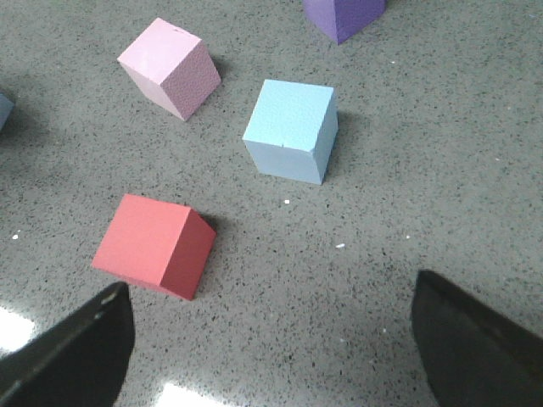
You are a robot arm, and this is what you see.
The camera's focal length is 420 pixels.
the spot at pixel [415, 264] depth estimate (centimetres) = 32.3
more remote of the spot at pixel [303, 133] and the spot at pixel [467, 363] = spot at pixel [303, 133]
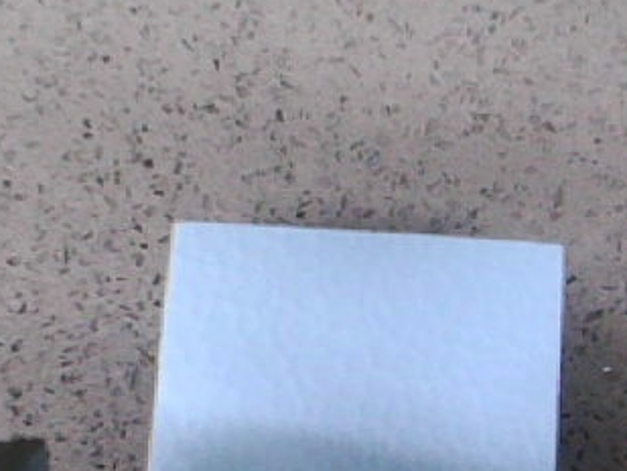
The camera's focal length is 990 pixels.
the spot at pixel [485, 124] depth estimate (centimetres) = 21.9
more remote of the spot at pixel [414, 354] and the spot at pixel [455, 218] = spot at pixel [455, 218]
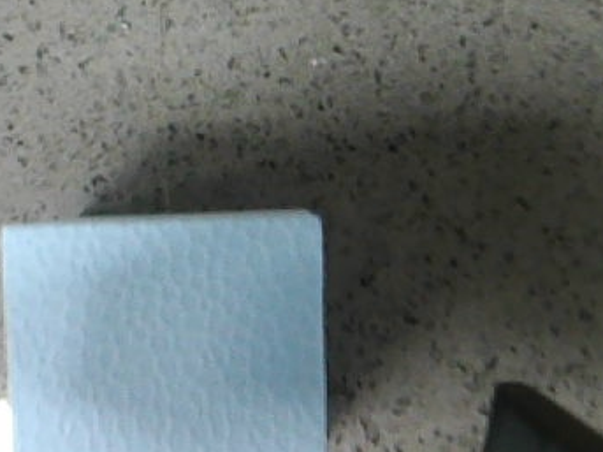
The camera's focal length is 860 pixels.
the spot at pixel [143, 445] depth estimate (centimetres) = 15.9
